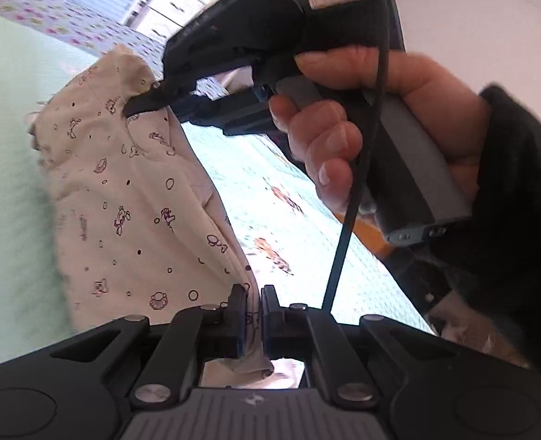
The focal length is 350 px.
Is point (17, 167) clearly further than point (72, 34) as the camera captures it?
No

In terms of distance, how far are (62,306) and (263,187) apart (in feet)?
2.156

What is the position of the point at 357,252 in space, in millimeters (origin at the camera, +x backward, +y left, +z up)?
(-988, -255, -96)

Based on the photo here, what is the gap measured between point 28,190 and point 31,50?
17.20 inches

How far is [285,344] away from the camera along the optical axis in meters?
0.099

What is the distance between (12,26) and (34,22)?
0.440 feet

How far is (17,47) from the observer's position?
469mm

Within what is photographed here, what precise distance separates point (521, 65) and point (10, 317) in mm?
2625

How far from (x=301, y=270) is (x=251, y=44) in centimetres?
48.9

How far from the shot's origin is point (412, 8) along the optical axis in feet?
7.106

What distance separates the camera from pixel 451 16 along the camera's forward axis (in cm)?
197.8

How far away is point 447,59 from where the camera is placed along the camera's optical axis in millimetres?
1987

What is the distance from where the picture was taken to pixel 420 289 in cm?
168.5

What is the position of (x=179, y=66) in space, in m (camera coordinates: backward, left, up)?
(-0.212, 0.061, 0.104)

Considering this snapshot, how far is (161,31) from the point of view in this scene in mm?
2152

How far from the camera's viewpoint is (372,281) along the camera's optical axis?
887 mm

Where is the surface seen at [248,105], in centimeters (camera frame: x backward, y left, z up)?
(-24.6, 1.6, 8.5)

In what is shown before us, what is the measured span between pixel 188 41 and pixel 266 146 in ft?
3.387

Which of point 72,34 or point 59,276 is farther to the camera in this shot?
point 72,34

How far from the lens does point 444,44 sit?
79.03 inches
